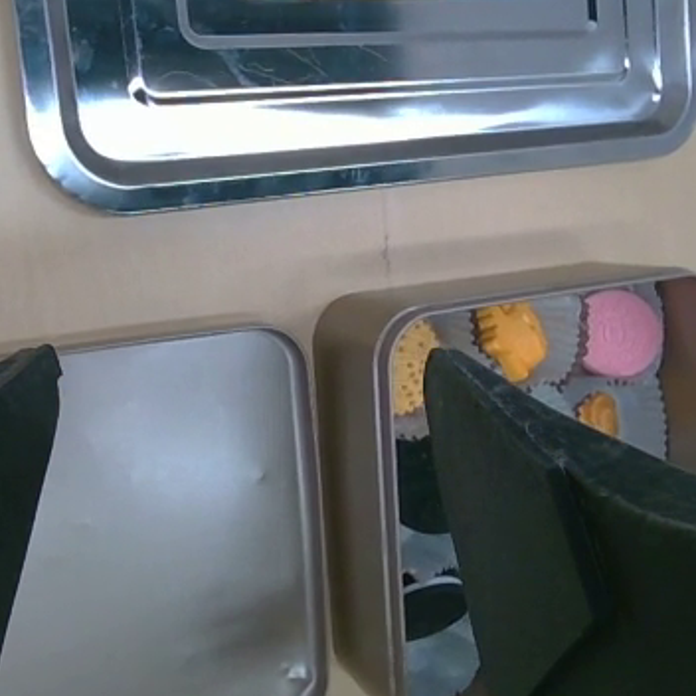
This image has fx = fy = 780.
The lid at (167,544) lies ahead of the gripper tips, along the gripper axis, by 1.3 in.
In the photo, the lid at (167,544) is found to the left of the gripper.
